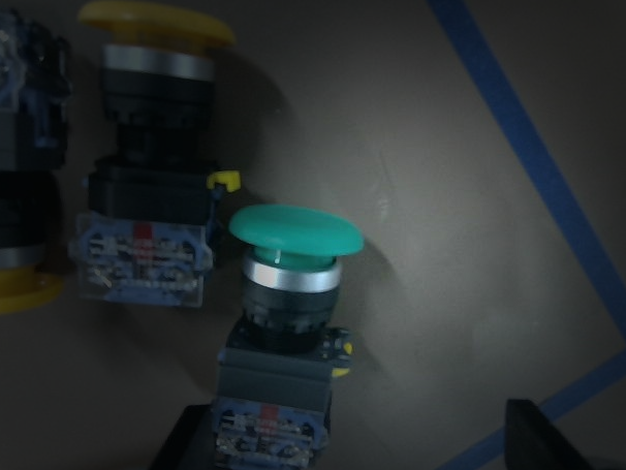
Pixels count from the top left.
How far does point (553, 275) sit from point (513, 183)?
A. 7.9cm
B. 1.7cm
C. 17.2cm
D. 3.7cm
D
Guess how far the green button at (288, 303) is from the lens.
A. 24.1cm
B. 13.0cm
B
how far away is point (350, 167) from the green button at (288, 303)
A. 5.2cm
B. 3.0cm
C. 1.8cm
A
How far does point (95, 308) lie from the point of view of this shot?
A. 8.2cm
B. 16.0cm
B
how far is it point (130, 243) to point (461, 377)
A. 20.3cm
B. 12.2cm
B
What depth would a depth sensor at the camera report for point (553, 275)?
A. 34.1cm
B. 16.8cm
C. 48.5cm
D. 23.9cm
B
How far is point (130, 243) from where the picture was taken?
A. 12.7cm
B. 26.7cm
A
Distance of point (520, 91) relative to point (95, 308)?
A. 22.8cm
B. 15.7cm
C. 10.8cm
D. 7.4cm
B
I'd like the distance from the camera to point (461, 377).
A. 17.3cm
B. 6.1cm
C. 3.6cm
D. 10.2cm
A
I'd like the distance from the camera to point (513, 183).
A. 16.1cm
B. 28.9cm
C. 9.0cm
A
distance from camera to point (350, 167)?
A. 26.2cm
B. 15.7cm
B
